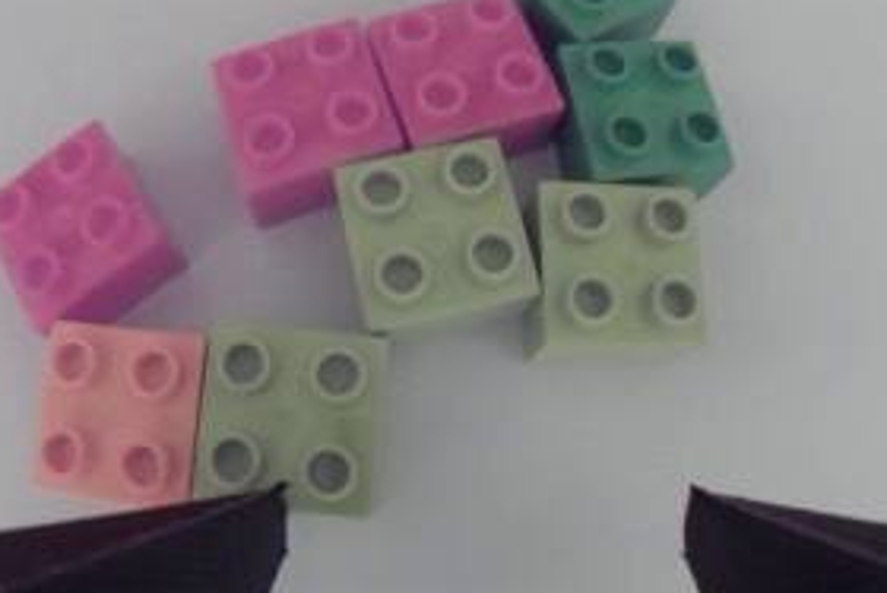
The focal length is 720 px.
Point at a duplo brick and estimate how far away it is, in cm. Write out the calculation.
Position in the image: (432, 233)
Edge pixels: (419, 149), (454, 320)
Span in pixels = sqrt((454 - 419)**2 + (320 - 149)**2) = 175 px
True span ~ 3.2 cm
Depth = focal length * true span / span in pixels = 720 * 3.2 / 175 = 13.2 cm
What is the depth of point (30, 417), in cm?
12.7
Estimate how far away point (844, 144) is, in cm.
16.7
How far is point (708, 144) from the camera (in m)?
0.137
